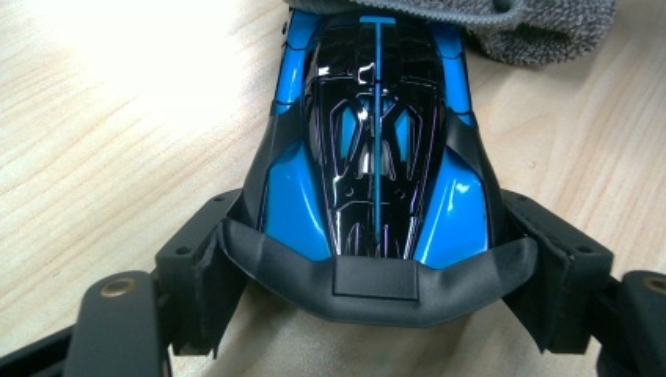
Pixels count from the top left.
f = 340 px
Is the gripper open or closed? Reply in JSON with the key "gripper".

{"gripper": "open"}

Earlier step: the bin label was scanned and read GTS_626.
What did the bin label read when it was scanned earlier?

The bin label read GTS_626.

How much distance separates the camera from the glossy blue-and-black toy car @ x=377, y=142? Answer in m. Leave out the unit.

0.081

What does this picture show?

A shiny blue and black toy car sits between the black jaws of a gripper on a light wood-grain surface, with a grey cloth at the top edge.

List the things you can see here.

Toy car, grey cloth, gripper, wood-grain surface

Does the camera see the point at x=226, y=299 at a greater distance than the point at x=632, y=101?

no

